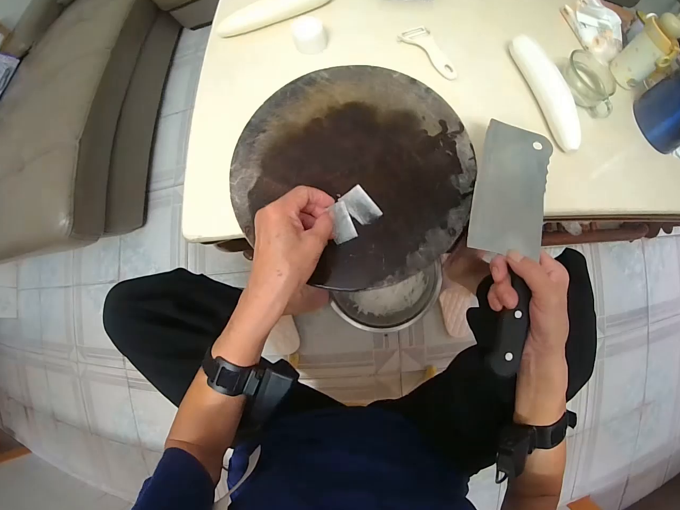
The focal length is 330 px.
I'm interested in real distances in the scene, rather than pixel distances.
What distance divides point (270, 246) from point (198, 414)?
19.2cm

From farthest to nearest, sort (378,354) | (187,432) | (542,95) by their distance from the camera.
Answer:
1. (378,354)
2. (542,95)
3. (187,432)

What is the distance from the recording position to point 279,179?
15.66 inches

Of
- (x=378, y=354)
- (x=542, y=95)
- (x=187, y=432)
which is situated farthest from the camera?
(x=378, y=354)

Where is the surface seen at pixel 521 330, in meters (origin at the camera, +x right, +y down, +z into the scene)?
(0.167, 0.069, 0.266)

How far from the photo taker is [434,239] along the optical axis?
368mm

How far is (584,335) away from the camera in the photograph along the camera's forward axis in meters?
0.35

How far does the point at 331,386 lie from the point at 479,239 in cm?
68.2

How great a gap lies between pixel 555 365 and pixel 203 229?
0.47 metres

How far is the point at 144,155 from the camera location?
36.58 inches

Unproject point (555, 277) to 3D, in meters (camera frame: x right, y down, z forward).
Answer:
(0.204, 0.020, 0.263)

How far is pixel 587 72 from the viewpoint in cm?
37.5

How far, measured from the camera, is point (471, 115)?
0.42 m

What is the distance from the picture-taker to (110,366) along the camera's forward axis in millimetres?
953

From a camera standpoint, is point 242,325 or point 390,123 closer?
point 242,325

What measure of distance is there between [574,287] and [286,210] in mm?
391

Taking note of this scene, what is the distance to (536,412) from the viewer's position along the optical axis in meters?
0.27

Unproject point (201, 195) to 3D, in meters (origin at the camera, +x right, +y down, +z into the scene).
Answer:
(-0.206, -0.089, 0.453)

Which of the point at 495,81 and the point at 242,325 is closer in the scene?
the point at 242,325

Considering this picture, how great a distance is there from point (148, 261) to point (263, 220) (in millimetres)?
875

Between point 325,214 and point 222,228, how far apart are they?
7.00 inches

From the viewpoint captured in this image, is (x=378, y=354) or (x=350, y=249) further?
(x=378, y=354)

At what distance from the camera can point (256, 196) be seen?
0.40 meters
